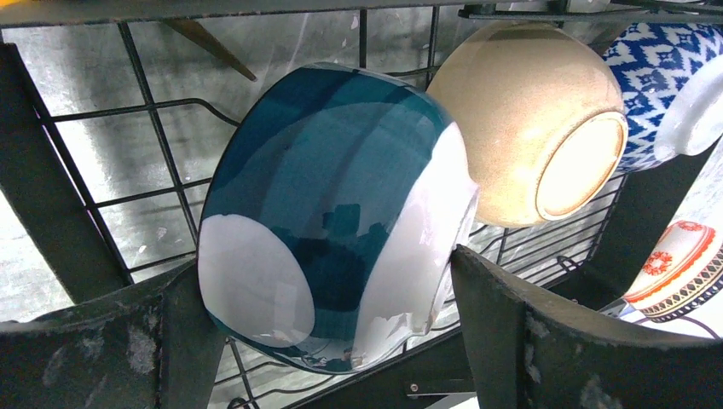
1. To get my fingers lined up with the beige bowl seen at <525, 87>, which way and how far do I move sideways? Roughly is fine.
Right 8cm
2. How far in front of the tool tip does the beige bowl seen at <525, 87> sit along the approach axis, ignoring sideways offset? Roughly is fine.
6cm
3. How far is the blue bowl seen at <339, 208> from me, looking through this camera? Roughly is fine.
9cm
